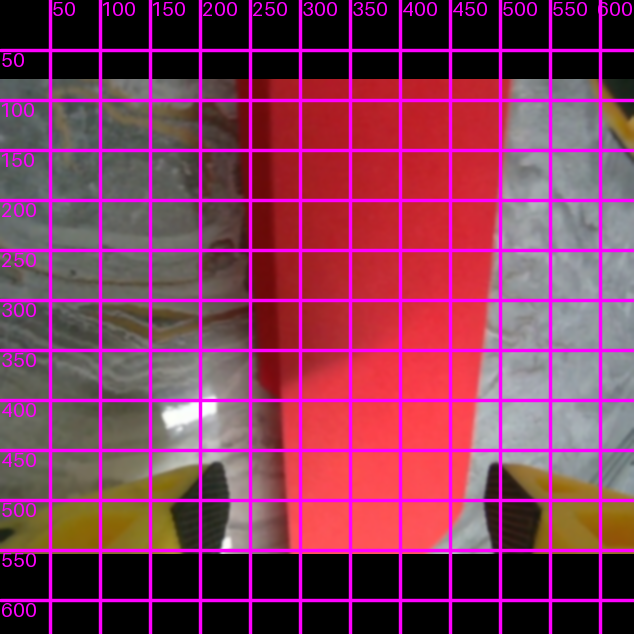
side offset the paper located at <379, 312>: 0.6 cm right.
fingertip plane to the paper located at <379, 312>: 3.9 cm.
